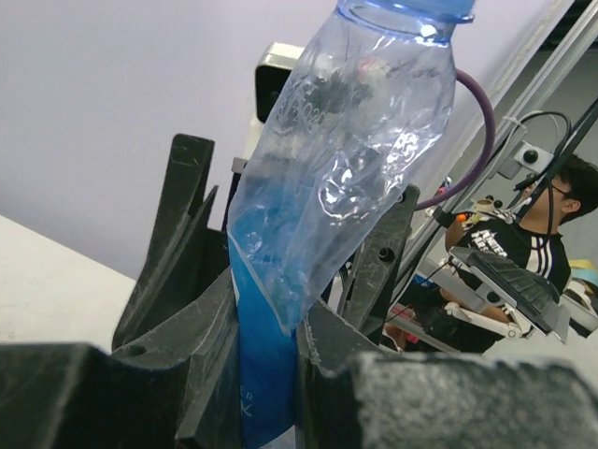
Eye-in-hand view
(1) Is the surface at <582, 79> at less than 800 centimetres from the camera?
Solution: Yes.
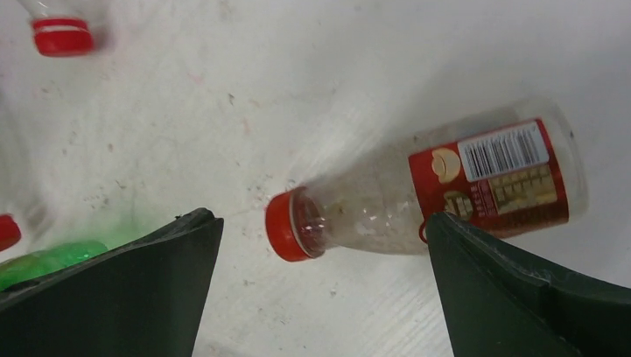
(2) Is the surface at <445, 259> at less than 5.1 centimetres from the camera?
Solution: No.
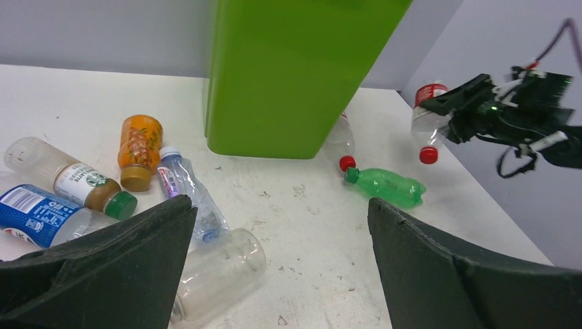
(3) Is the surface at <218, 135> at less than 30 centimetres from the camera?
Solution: No.
